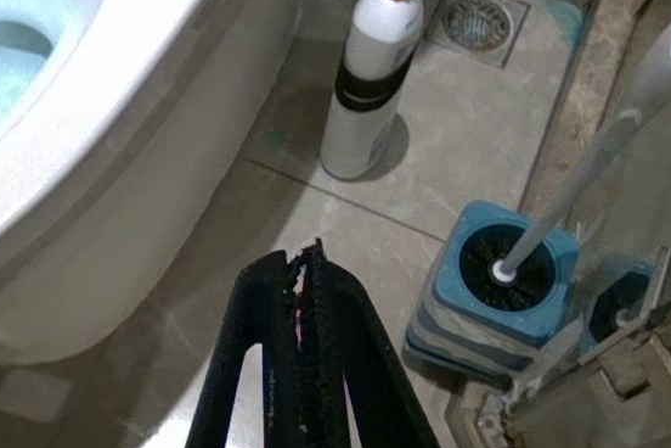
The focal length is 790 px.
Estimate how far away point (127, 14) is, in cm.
44.0
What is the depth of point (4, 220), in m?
0.394
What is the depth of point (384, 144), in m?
0.823
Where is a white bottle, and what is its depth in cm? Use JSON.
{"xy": [390, 7], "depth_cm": 64.6}
